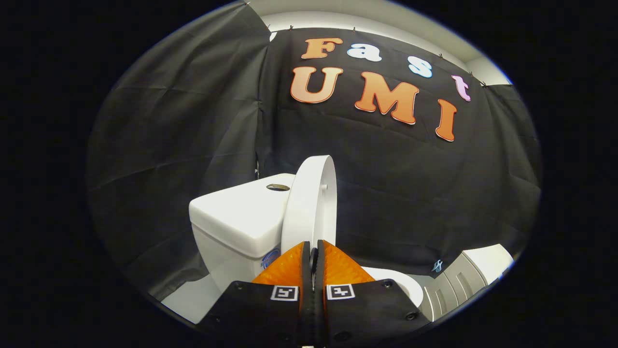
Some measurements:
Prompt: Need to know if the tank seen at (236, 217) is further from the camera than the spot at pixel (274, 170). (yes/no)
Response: No

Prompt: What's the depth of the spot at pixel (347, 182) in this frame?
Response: Approximately 1000 millimetres

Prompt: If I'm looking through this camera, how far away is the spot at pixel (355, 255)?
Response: Approximately 1088 millimetres

